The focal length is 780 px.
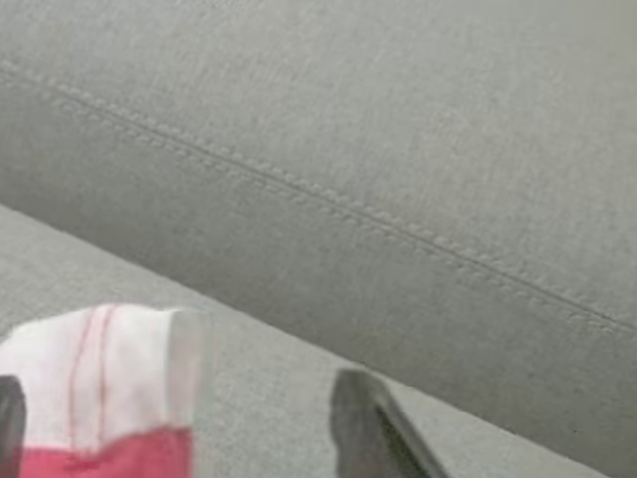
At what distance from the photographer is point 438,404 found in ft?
0.892

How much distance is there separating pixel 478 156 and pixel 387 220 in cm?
5.8

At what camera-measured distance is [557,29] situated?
522 millimetres

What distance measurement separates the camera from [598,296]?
37.1cm

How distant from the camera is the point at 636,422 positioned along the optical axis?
37.4 centimetres

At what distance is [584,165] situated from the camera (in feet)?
1.363

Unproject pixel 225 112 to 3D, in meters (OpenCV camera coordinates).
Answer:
(-0.045, -0.060, 0.376)

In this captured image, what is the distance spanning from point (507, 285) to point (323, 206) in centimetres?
8.8

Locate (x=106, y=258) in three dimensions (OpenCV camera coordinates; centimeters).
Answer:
(-7.2, 0.6, 25.8)

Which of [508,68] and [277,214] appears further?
[508,68]

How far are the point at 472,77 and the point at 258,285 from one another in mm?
164

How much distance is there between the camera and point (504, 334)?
1.196ft

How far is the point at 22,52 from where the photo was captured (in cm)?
37.3

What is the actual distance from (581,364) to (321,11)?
0.222 m

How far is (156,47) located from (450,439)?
0.245 meters

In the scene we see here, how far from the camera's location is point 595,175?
16.26 inches

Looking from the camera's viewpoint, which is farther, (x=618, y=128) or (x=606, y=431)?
(x=618, y=128)

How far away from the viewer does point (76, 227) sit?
367 mm

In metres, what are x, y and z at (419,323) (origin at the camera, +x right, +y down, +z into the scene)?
(0.044, 0.039, 0.364)

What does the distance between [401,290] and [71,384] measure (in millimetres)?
263

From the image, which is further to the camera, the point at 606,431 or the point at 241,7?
the point at 241,7
